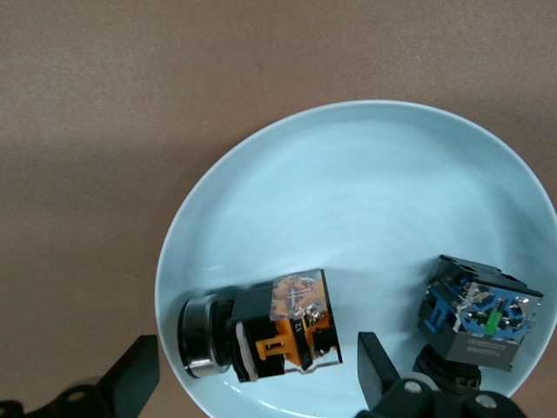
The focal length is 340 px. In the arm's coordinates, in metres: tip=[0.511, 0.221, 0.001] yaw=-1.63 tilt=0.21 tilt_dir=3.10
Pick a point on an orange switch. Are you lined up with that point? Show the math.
Orange switch: pixel (265, 335)
Where the gripper would land: (260, 340)
Gap right in the image ≈ 0.004 m
Gap up in the image ≈ 0.019 m
Image right, in the arm's axes = (cos(yaw), sin(yaw)) = (cos(-1.63), sin(-1.63)) = (-0.059, -0.998)
Image up, in the arm's axes = (-sin(yaw), cos(yaw)) = (0.998, -0.059)
Move = gap right × image right + gap up × image up = 0.004 × (-0.059, -0.998) + 0.019 × (0.998, -0.059) = (0.019, -0.005) m
Goal = tip + move = (0.511, 0.221) + (0.019, -0.005) = (0.530, 0.216) m
Length of the move = √(0.019² + (-0.005)²) = 0.01965 m
Lined up (within 0.02 m)? 0.01965 < 0.02, so yes
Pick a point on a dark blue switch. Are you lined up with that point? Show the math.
Dark blue switch: pixel (481, 316)
Where the gripper would land: (260, 340)
Gap right in the image ≈ 0.097 m
Gap up in the image ≈ 0.022 m
Image right, in the arm's axes = (cos(yaw), sin(yaw)) = (cos(-1.63), sin(-1.63)) = (-0.059, -0.998)
Image up, in the arm's axes = (-sin(yaw), cos(yaw)) = (0.998, -0.059)
Move = gap right × image right + gap up × image up = 0.097 × (-0.059, -0.998) + 0.022 × (0.998, -0.059) = (0.016, -0.098) m
Goal = tip + move = (0.511, 0.221) + (0.016, -0.098) = (0.527, 0.123) m
Length of the move = √(0.016² + (-0.098)²) = 0.099 m
Lined up (within 0.02 m)? 0.099 ≥ 0.02, so no
